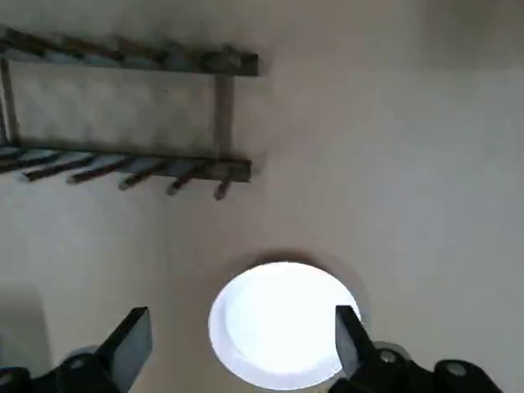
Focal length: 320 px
The z-distance from the camera to the IKEA plate at (278, 323) is 40.3 cm.
With respect to the fingers, the IKEA plate at (278, 323) is located on the right.
To bring the jaws onto the IKEA plate at (278, 323) vertically in the wrist view, the gripper should travel 13.4 cm down.
